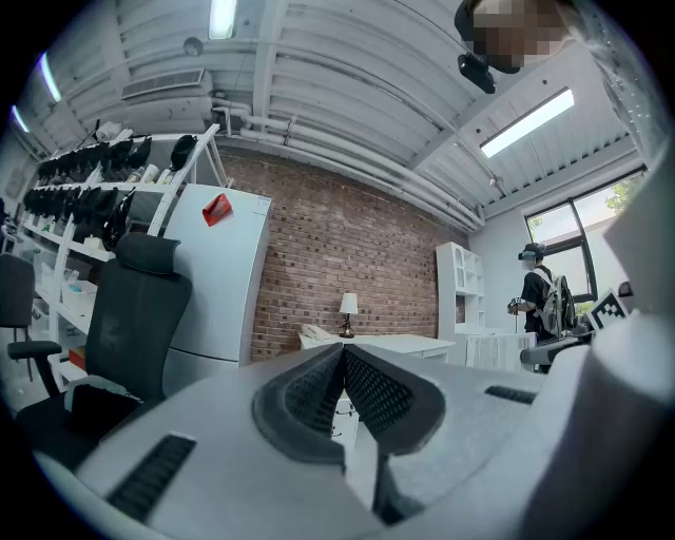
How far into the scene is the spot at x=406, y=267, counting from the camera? 1.83 m.
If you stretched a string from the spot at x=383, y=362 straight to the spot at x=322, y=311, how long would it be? 1.34 m.
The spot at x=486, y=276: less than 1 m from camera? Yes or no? No.
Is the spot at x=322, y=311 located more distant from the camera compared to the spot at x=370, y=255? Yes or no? No.
